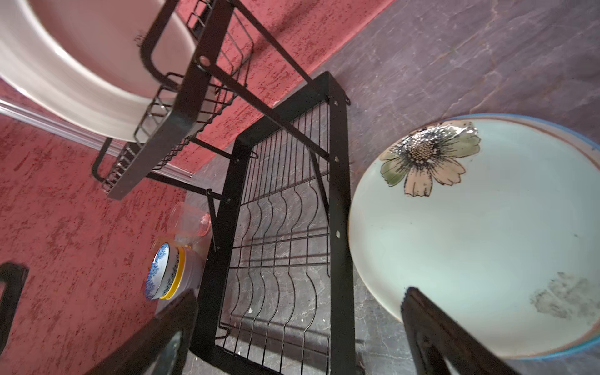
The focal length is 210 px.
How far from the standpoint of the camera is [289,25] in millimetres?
452

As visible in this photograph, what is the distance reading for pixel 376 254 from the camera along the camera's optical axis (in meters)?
0.242

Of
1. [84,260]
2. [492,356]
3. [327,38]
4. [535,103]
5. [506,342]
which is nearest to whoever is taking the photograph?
[492,356]

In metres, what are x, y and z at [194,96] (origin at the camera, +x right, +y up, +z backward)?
(-0.077, 0.060, -0.159)

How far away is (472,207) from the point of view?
0.666 feet

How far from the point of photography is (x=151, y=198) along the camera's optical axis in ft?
2.699

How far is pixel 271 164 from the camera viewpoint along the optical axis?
458 millimetres

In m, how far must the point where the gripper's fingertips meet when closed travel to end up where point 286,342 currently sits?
0.239

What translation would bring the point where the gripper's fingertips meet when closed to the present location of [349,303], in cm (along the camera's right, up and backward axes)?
(5.9, -7.4, -13.6)

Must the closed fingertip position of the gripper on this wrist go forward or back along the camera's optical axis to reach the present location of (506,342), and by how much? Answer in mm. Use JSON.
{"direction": "forward", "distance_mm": 58}

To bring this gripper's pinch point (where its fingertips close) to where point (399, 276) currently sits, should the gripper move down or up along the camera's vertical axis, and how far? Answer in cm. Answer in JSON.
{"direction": "down", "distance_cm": 4.2}

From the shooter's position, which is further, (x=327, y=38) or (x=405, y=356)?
(x=327, y=38)

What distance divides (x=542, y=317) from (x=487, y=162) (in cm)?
12.0

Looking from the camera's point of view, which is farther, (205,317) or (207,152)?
(207,152)

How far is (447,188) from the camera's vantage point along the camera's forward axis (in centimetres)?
22.1

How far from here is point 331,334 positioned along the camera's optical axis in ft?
0.645

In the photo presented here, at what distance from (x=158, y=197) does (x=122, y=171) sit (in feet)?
2.274

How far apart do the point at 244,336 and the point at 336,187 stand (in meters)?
0.289

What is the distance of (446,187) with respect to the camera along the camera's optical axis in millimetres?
221

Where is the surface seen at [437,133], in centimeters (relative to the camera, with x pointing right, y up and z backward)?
(15.7, 5.0, -23.5)

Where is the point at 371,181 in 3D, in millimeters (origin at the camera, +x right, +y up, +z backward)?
(97, 1, -272)

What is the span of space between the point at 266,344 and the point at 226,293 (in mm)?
135

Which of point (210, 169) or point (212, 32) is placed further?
point (210, 169)

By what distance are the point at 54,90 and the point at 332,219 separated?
0.260m

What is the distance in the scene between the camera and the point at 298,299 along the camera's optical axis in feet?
1.036

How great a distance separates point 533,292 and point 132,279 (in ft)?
3.071

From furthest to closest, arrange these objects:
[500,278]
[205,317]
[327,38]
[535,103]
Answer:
1. [327,38]
2. [205,317]
3. [535,103]
4. [500,278]
